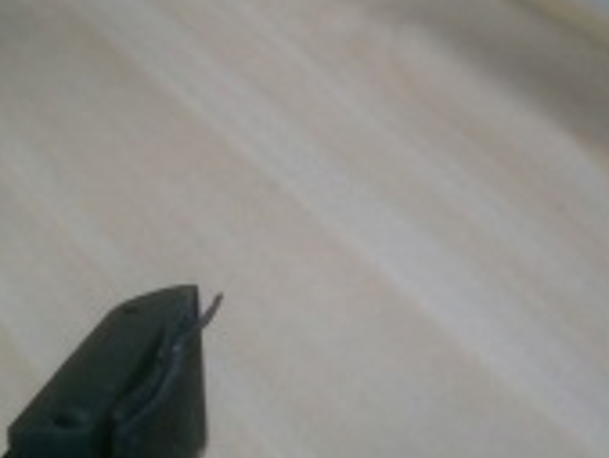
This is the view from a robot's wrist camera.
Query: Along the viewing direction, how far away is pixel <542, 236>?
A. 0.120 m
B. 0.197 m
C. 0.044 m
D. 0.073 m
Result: B. 0.197 m
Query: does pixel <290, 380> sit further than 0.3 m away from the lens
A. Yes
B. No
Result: B. No
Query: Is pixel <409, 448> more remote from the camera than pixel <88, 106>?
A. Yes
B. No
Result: B. No
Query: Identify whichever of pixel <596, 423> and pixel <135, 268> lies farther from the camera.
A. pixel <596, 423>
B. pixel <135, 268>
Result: B. pixel <135, 268>
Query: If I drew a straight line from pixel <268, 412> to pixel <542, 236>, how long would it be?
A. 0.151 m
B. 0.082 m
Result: B. 0.082 m
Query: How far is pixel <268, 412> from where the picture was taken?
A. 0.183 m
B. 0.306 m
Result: A. 0.183 m
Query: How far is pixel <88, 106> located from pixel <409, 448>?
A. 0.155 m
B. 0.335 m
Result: A. 0.155 m
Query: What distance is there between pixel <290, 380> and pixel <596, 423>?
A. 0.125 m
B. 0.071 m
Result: B. 0.071 m
